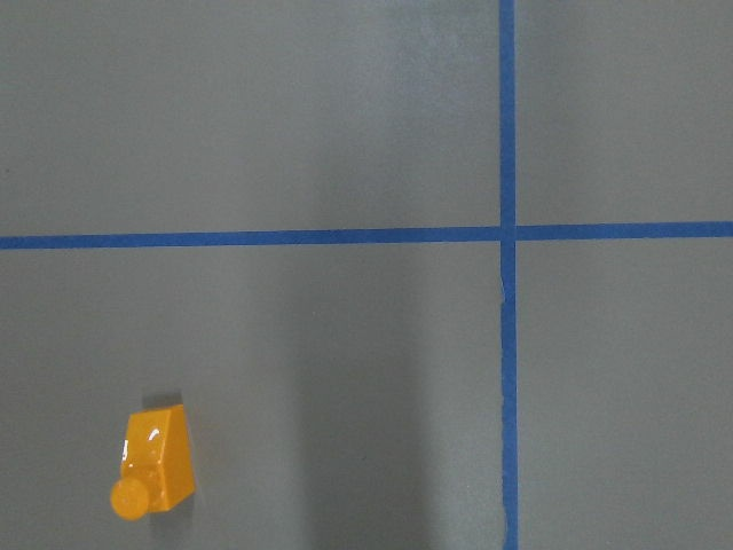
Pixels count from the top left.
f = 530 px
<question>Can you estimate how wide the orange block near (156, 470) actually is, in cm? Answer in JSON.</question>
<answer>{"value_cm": 4.7}</answer>
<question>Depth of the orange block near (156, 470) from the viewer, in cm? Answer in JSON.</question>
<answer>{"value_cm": 34.7}</answer>
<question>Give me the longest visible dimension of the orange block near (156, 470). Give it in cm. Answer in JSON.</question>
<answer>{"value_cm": 6.6}</answer>
